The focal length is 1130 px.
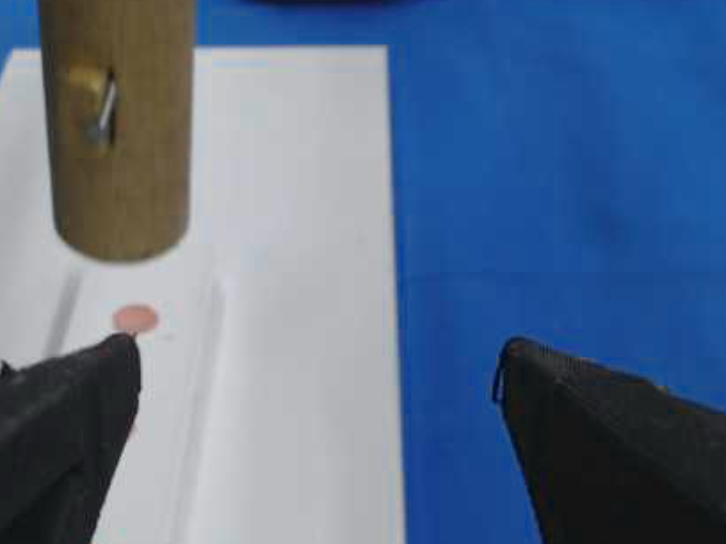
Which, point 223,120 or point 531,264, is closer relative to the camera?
point 531,264

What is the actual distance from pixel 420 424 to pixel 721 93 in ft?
1.008

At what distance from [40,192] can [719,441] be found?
509 millimetres

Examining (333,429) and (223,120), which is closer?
(333,429)

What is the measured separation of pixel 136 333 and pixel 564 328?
0.188 meters

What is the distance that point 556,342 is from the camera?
50.1 cm

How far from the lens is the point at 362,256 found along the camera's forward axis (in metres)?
0.541

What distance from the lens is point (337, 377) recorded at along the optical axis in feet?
1.576

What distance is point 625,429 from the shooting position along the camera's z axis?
118mm

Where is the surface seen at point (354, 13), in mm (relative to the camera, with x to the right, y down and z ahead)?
(-5, -162, 716)

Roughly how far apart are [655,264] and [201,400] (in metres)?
0.226

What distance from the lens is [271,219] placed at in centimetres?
56.1

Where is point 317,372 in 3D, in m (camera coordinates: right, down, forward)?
(-0.019, 0.043, 0.483)

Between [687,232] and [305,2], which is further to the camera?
[305,2]

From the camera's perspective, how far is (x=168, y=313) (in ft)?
1.597

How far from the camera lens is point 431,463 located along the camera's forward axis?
44.8 centimetres

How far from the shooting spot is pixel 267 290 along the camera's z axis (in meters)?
0.522

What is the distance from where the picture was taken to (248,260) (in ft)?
1.764

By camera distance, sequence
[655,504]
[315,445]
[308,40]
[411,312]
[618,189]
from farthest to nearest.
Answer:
[308,40]
[618,189]
[411,312]
[315,445]
[655,504]

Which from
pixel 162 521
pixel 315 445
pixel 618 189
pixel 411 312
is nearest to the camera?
pixel 162 521

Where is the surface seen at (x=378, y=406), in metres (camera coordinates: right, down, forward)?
(0.006, 0.056, 0.469)

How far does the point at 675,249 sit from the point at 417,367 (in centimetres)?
15.0

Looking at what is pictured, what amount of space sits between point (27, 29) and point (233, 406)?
0.347 m
